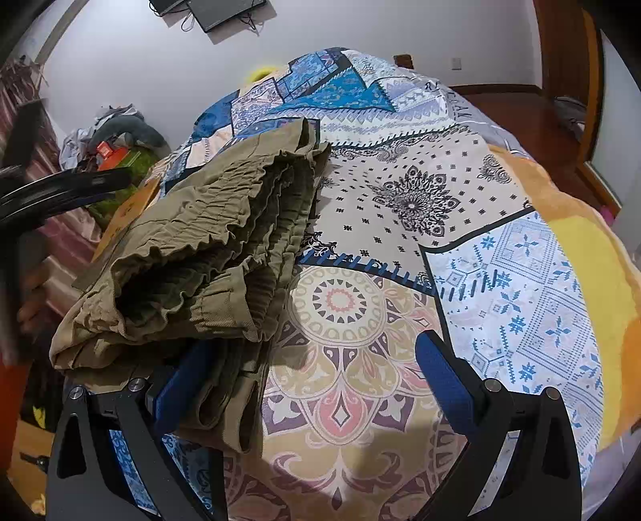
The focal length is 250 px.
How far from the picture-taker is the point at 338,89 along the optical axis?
1.637 ft

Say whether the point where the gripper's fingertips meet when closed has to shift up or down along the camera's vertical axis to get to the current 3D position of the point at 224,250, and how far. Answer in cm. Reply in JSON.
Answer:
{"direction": "up", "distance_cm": 4.4}

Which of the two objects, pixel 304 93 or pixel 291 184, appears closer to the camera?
pixel 291 184

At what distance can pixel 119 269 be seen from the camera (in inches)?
2.84

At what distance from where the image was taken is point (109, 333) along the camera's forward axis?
7.4 centimetres

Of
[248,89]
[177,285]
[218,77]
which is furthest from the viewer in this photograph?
[218,77]

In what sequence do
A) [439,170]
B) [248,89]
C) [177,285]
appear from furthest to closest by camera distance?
1. [248,89]
2. [439,170]
3. [177,285]

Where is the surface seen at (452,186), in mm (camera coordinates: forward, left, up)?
(231, -152, 87)

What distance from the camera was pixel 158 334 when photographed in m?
0.080

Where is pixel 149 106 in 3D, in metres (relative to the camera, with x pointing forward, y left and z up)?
(1.184, 1.160, 1.129)

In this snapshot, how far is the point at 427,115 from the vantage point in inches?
13.40

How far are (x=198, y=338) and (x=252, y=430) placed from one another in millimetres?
49

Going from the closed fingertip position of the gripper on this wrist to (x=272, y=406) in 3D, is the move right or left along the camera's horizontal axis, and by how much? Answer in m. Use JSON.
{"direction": "left", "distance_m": 0.020}

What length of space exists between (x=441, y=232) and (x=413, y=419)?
18.3 cm

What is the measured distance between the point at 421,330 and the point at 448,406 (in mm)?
81

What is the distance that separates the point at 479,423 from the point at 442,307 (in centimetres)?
12.8

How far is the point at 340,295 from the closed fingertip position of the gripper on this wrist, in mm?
27

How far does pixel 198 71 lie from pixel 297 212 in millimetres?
1659

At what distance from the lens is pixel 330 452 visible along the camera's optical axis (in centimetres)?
8.5

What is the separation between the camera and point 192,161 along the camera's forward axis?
0.629 m

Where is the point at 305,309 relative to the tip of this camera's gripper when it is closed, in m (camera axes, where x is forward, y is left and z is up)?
(0.004, 0.006, 0.013)

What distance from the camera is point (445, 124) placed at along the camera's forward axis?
30.5cm

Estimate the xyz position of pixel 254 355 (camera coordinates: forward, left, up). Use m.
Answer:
(0.109, 0.027, -0.042)

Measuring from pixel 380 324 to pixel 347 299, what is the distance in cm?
2.4

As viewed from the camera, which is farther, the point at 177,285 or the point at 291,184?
the point at 291,184

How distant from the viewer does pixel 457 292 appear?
7.16 inches

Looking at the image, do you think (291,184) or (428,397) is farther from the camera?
(291,184)
